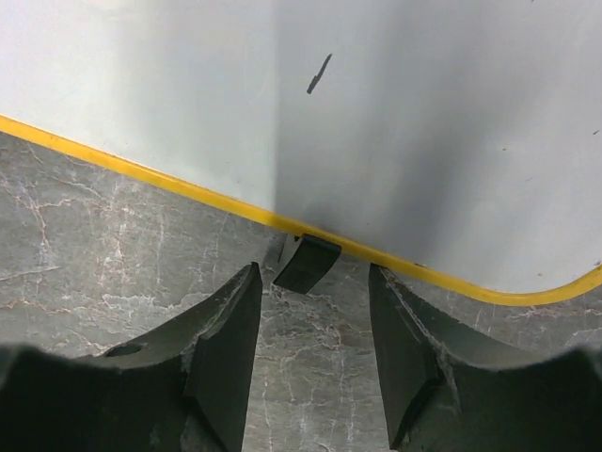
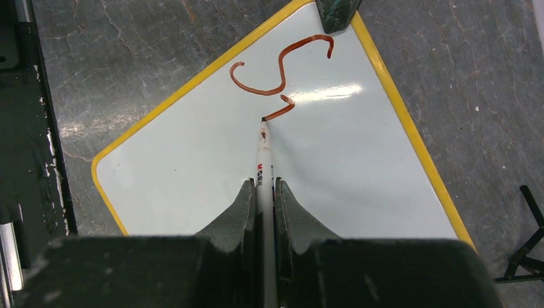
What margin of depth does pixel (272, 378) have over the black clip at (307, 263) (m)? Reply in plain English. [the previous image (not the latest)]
Pixel (272, 378) is farther by 0.039m.
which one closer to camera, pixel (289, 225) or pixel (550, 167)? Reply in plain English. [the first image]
Should be pixel (550, 167).
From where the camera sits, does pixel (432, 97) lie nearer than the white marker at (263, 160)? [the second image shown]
No
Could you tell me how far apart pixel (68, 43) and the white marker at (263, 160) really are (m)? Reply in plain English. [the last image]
Around 0.294m.
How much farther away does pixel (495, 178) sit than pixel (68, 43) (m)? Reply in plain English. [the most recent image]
It's 0.107m farther away.
